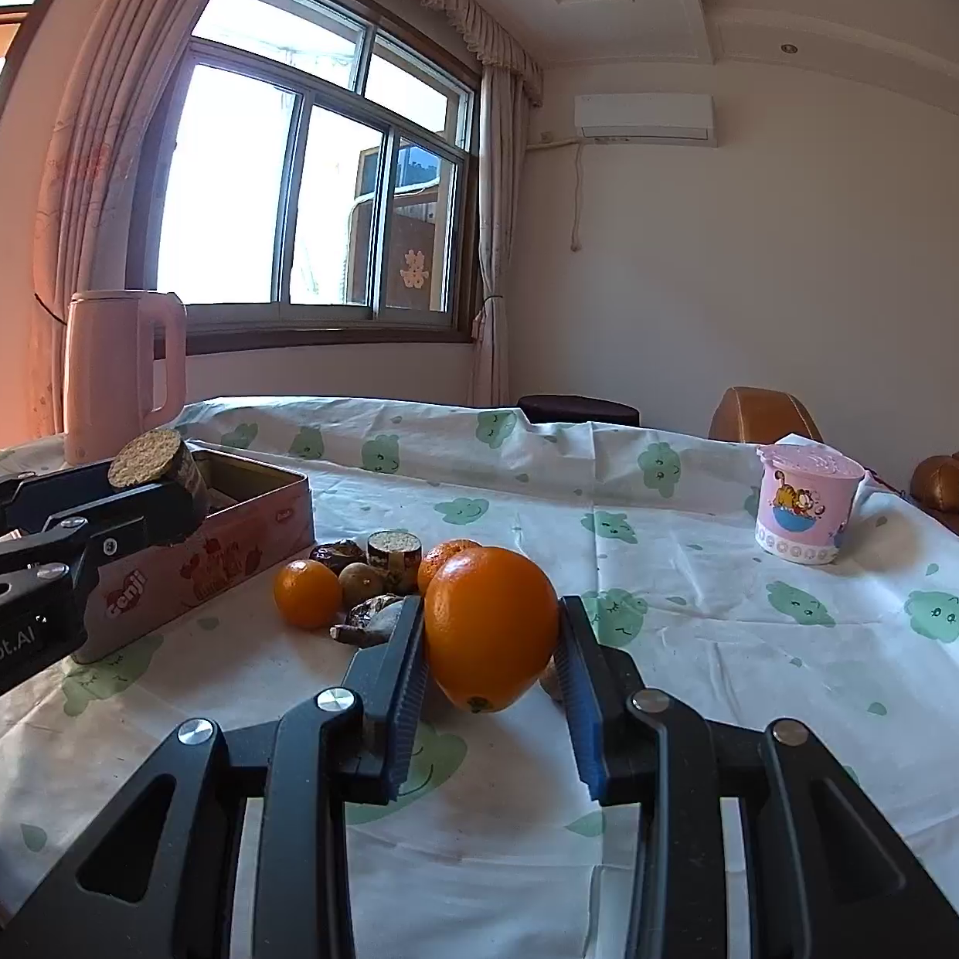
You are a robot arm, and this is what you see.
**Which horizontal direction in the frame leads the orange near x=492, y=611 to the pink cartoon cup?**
right

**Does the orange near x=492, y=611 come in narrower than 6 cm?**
yep

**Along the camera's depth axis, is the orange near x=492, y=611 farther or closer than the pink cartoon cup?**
closer

